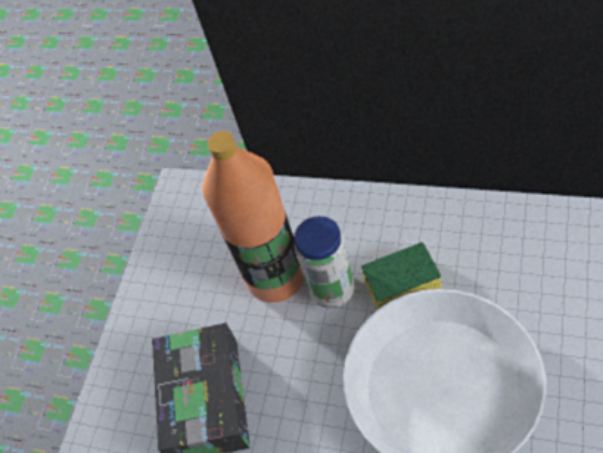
* **the pan @ (x=450, y=396) observed depth:** 936 mm
* **range to point (x=445, y=198):** 1100 mm
* **distance from camera to point (x=532, y=393):** 897 mm
